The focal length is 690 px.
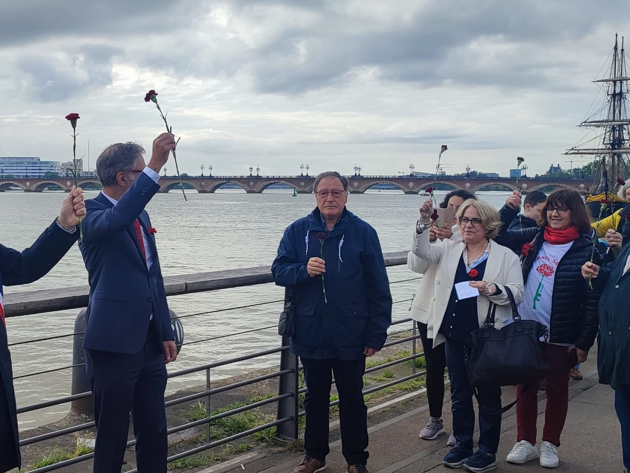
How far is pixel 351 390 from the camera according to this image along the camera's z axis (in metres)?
4.26

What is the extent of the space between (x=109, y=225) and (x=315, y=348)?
61.3 inches

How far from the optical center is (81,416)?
17.2 ft

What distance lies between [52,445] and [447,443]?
270 centimetres

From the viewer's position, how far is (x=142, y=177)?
3.20 metres

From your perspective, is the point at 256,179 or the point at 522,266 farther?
the point at 256,179

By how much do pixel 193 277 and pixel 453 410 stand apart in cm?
194

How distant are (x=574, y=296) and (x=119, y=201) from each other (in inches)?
118

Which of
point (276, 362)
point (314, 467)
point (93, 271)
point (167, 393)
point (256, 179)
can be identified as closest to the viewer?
point (93, 271)

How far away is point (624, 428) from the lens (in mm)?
4133

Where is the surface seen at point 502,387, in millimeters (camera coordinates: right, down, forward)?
(1738, 1394, 6386)

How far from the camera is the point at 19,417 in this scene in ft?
21.8

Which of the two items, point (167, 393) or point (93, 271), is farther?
point (167, 393)

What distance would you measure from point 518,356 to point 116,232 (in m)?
2.49

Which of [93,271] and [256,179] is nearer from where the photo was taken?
[93,271]

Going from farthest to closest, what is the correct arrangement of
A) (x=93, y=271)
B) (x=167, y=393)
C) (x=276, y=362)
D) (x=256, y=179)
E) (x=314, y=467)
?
(x=256, y=179) > (x=276, y=362) > (x=167, y=393) > (x=314, y=467) > (x=93, y=271)

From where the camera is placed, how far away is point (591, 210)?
7.32 metres

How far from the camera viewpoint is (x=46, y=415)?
6.75 metres

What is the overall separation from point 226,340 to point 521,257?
622cm

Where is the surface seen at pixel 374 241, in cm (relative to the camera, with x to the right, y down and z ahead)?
(37, 3, 428)

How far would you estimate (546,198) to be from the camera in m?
5.34

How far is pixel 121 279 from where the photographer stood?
3322 mm

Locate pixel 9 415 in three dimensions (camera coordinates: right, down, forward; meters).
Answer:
(-1.24, 0.72, 2.78)
